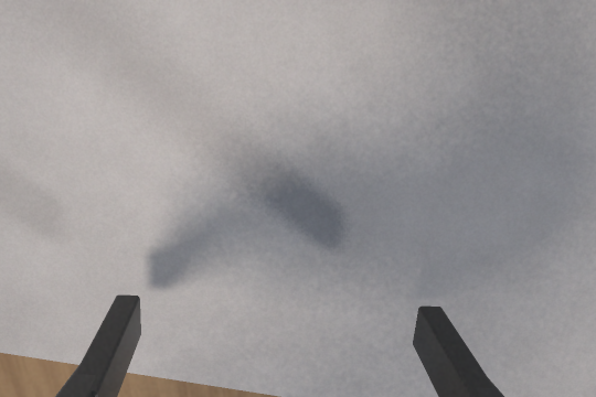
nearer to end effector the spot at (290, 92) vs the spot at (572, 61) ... the spot at (290, 92)
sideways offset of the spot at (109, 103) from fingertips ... left: 5.1 centimeters
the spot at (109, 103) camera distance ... 14.9 centimeters
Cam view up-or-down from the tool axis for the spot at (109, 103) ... up
